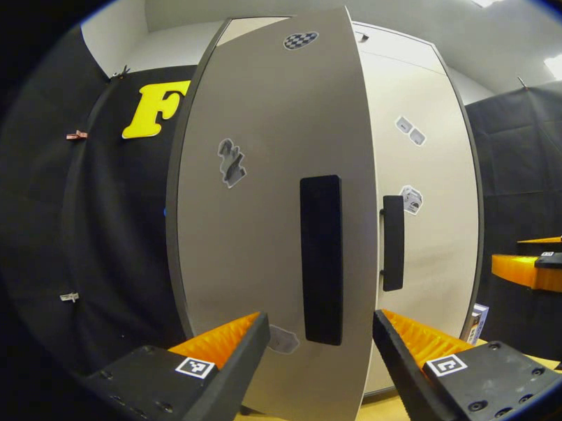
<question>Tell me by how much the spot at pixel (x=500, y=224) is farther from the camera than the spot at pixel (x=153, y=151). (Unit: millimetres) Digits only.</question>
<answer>140</answer>
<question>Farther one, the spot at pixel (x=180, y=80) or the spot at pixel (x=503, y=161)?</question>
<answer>spot at pixel (x=503, y=161)</answer>
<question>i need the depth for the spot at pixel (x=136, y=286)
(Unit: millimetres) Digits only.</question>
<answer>585</answer>
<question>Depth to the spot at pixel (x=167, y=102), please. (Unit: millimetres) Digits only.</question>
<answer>642</answer>
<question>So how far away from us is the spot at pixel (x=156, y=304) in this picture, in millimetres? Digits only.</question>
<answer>588</answer>
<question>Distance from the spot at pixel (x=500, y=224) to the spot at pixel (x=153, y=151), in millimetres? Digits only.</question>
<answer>1652</answer>
